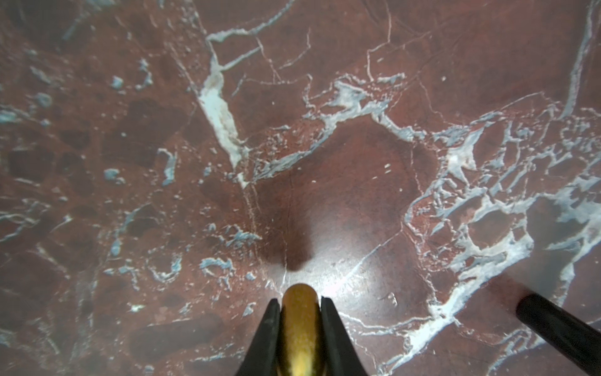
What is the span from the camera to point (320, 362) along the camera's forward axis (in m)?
0.072

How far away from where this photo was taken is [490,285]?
128 millimetres

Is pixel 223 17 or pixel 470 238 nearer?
pixel 223 17

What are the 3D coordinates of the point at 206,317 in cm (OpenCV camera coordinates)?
(-5.2, 6.8, 11.7)

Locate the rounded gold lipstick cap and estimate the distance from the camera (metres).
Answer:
(299, 326), 0.077 metres

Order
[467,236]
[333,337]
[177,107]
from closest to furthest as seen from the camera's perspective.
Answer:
[333,337] → [177,107] → [467,236]

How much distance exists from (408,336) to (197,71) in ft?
0.589

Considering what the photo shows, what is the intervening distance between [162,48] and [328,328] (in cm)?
12.3

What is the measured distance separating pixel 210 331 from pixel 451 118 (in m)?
0.167

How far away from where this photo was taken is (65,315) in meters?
0.110

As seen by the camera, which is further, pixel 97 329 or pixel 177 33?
pixel 97 329

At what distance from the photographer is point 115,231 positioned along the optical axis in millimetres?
103

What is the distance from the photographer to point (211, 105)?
0.095 m

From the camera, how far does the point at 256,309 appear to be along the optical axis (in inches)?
4.66

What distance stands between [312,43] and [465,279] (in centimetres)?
14.9

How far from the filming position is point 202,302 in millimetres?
115

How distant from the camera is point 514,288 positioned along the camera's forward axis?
5.12 inches

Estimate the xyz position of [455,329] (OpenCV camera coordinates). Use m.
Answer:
(0.099, 0.084, 0.133)
